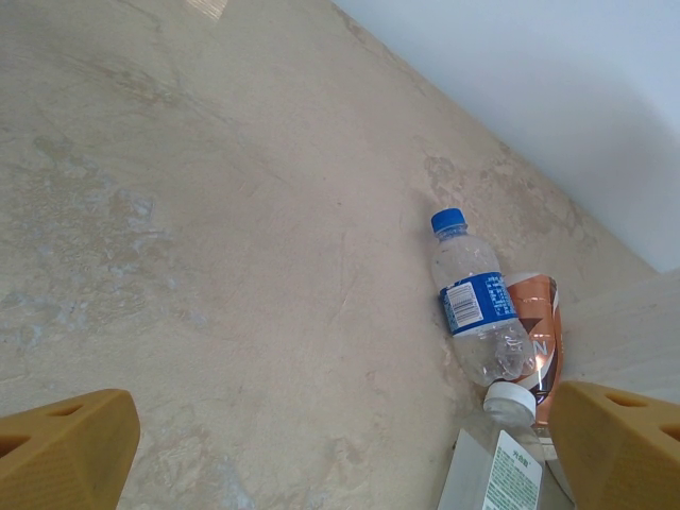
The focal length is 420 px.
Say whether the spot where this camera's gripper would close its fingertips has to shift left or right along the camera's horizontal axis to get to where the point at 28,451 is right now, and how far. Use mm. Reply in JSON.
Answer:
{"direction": "left", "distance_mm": 51}

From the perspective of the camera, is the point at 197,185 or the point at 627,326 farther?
the point at 627,326

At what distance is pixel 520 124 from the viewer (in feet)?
1.917

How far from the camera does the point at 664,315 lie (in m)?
0.337

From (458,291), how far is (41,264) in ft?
0.967

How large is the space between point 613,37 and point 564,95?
80 mm

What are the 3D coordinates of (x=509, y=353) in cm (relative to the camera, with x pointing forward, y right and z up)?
(33.3, 14.0, -8.1)

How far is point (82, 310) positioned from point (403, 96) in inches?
15.84

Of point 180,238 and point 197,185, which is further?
point 197,185

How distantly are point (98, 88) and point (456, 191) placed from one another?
14.17 inches

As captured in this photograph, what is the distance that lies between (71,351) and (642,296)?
441 mm

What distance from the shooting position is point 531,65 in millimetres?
517

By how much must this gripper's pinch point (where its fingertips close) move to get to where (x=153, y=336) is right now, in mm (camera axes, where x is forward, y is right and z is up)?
(140, -104, -13)

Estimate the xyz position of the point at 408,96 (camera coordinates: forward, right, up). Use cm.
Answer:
(49.0, 8.6, 18.5)

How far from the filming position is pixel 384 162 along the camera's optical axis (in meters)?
0.415

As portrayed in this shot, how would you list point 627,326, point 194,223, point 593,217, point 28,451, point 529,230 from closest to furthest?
point 28,451 < point 194,223 < point 627,326 < point 529,230 < point 593,217

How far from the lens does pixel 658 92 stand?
0.517 m

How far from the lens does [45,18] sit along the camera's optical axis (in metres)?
0.266

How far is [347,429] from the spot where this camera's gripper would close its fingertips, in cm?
20.8

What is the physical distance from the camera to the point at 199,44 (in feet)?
1.093

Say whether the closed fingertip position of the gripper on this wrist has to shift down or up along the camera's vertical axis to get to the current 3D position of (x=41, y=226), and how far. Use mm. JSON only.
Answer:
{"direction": "up", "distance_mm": 48}

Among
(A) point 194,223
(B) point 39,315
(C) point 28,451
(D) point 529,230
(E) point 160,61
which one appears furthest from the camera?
(D) point 529,230

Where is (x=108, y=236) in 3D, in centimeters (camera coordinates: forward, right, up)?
(23.9, -13.2, 0.9)

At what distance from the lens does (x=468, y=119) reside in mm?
557

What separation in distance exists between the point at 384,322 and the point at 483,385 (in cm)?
10.5

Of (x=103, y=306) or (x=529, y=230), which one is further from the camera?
(x=529, y=230)

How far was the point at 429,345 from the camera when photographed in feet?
1.172
